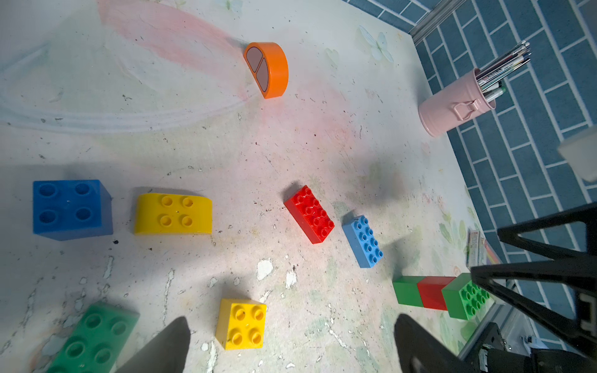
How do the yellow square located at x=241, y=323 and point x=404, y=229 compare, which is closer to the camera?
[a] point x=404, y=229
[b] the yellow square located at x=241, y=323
[b]

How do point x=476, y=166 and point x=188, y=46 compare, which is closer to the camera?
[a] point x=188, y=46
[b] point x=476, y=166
[a]

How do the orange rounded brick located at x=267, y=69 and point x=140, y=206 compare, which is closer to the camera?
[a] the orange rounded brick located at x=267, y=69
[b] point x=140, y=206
[b]

